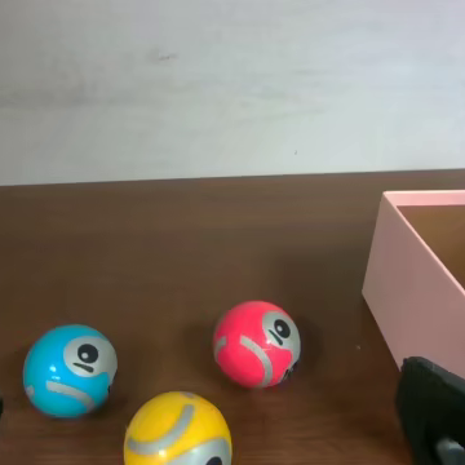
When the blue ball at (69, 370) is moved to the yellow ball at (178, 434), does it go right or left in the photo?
right

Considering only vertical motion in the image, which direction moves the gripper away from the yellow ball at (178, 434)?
up

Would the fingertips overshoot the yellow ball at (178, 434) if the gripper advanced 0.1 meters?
Yes.

